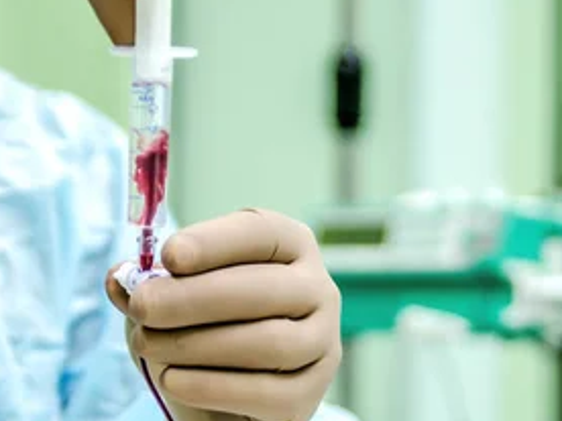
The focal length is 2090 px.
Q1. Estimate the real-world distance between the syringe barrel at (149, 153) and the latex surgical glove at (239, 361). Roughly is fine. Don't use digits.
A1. three inches

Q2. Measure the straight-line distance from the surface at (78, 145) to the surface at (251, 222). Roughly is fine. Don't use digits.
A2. thirteen inches

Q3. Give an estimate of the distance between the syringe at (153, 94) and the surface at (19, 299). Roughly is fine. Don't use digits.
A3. eleven inches

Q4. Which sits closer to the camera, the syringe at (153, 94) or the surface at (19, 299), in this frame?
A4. the syringe at (153, 94)

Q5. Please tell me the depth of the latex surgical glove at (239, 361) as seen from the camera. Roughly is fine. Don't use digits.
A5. thirty-one inches

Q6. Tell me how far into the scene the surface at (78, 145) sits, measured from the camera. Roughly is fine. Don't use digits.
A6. forty-four inches

